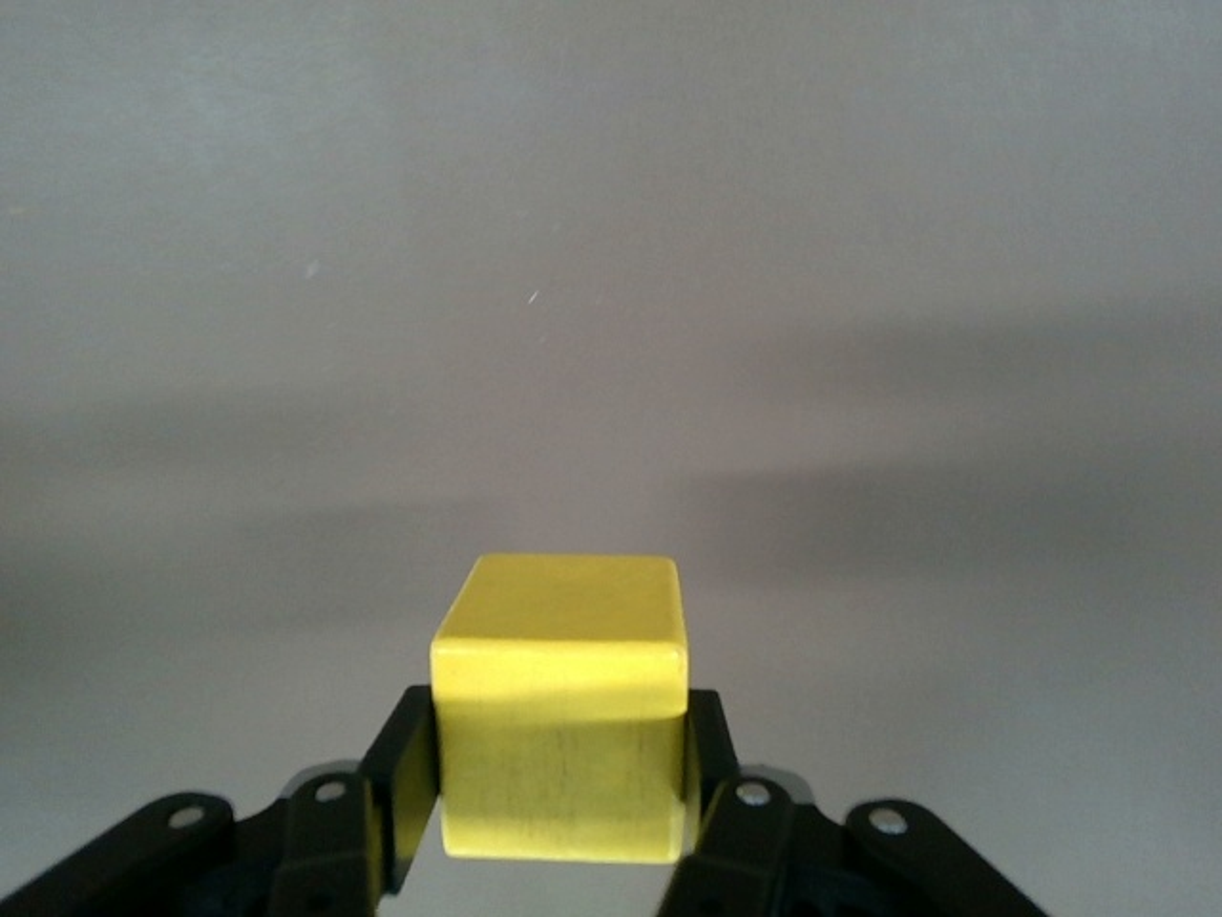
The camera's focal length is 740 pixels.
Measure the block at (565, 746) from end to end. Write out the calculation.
Real size: about 6.5 cm
Opposite edges: (565, 554), (565, 860)
Size in the image = 860 - 554 = 306 px
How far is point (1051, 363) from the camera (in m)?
0.328
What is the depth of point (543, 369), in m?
0.337
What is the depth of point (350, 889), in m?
0.088
